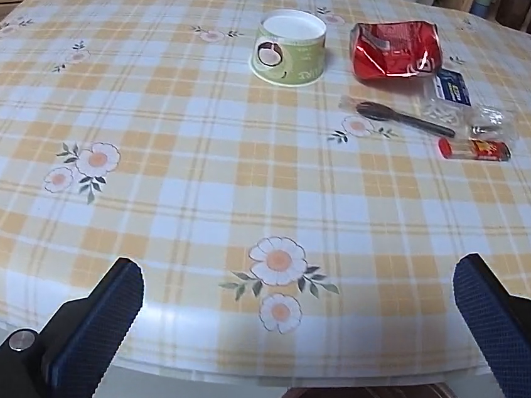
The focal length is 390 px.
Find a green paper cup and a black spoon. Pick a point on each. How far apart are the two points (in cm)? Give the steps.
Green paper cup: pixel (289, 48), depth: about 37.7 cm
Black spoon: pixel (402, 117), depth: about 38.1 cm
Gap across the image: about 13.3 cm
Depth gap = 38.1 - 37.7 = 0.4 cm
Straight-line distance = sqrt(gap across the image^2 + depth gap^2) = sqrt(13.3^2 + 0.4^2) = 13.3 cm
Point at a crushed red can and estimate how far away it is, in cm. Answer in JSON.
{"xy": [396, 49], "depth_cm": 41.0}
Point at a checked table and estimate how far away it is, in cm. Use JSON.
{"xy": [173, 208], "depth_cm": 27.6}
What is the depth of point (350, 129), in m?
0.366
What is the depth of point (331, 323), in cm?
23.0
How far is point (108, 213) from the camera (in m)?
0.263
